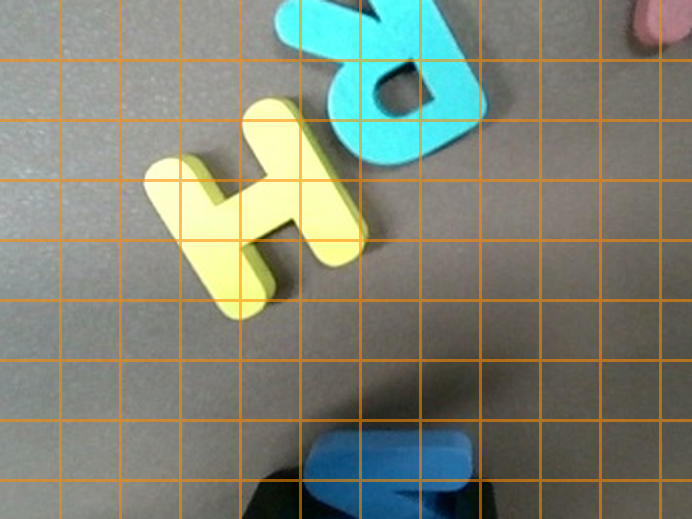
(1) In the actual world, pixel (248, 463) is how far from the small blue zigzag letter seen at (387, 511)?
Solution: Measured in 3D, the distance from pixel (248, 463) to the small blue zigzag letter seen at (387, 511) is 1.2 in.
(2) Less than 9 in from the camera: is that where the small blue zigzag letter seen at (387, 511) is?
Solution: Yes
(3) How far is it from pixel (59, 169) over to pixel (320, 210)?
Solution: The Euclidean distance from pixel (59, 169) to pixel (320, 210) measures 2.0 in.
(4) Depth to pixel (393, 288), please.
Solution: Measured from the camera, pixel (393, 288) is 5.8 in away.
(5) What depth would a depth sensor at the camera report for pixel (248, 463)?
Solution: The distance from the camera to pixel (248, 463) is 6.2 in.
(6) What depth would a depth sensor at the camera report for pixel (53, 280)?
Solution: Pixel (53, 280) has a depth from the camera of 6.0 in.
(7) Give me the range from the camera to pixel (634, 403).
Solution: Pixel (634, 403) is at a depth of 5.7 in.
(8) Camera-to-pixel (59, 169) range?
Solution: The camera's distance to pixel (59, 169) comes out to 5.8 in.
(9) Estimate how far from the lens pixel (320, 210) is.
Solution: From the lens, pixel (320, 210) is about 5.4 in away.
